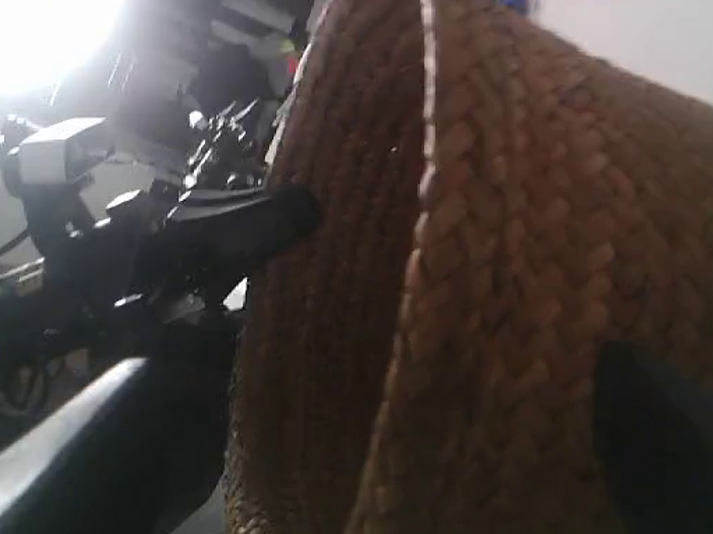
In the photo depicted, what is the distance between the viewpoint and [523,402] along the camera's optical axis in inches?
3.97

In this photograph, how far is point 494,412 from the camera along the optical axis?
100mm

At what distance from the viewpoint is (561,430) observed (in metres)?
0.090

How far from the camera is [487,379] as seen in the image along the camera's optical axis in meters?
0.100

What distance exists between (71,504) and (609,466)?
6.1 centimetres

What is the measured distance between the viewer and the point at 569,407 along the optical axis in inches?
3.95

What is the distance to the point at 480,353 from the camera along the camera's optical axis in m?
0.100

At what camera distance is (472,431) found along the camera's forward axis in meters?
0.101

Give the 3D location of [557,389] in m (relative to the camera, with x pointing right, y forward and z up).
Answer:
(0.029, 0.102, -0.018)

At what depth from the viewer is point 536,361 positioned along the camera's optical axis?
10.0cm

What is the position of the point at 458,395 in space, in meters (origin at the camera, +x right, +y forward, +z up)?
(0.015, 0.100, -0.018)
